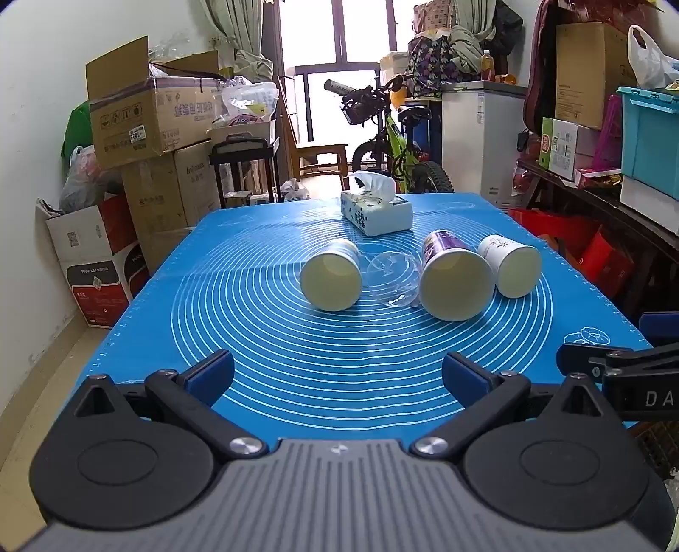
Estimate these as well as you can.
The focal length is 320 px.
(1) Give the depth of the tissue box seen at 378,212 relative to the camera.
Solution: I'd estimate 523 mm.
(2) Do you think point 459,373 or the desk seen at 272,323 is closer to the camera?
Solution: Point 459,373 is in front.
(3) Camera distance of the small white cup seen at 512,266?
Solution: Roughly 339 mm from the viewpoint.
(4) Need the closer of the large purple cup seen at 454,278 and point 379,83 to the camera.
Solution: Closer: the large purple cup seen at 454,278
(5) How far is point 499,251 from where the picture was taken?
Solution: Close to 353 mm.
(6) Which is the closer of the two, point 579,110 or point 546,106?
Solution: That's point 579,110.
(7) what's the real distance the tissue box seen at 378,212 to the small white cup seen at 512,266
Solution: Best guess: 250 mm.
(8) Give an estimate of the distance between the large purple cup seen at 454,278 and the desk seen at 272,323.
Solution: Straight line: 205 mm.
